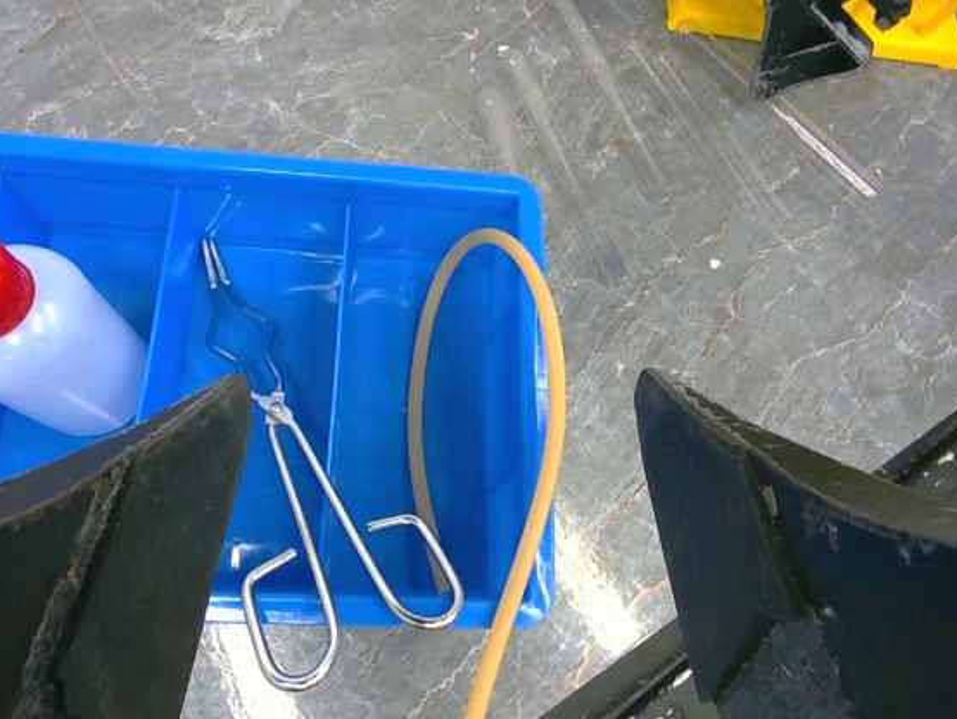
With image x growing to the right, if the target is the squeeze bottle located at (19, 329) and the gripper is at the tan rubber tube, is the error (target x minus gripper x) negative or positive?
Negative

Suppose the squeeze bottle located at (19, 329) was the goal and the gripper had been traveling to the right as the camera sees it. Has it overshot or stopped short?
Overshot

